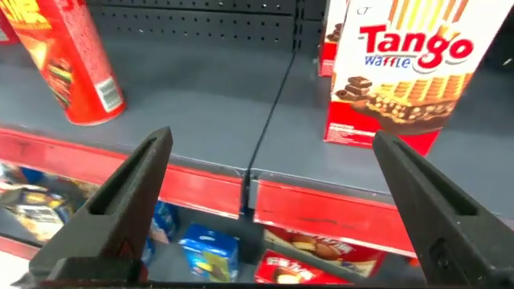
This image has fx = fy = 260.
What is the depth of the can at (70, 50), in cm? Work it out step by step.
True size ≈ 6.9 cm
Endpoints: (39, 69), (97, 34)
Apparent size = √((97 − 39)² + (69 − 34)²) = 68 px
Depth = focal length × true size ÷ apparent size = 260 × 6.9 ÷ 68 = 26.4 cm
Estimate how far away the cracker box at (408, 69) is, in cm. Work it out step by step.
True size ≈ 10.2 cm
Endpoints: (336, 59), (471, 78)
Apparent size = √((471 − 336)² + (78 − 59)²) = 136 px
Depth = focal length × true size ÷ apparent size = 260 × 10.2 ÷ 136 = 19.5 cm
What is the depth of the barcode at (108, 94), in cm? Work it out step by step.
True size ≈ 3.2 cm
Endpoints: (103, 82), (115, 108)
Apparent size = √((115 − 103)² + (108 − 82)²) = 29 px
Depth = focal length × true size ÷ apparent size = 260 × 3.2 ÷ 29 = 28.7 cm
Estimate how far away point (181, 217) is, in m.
0.685
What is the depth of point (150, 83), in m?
0.385
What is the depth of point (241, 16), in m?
0.462
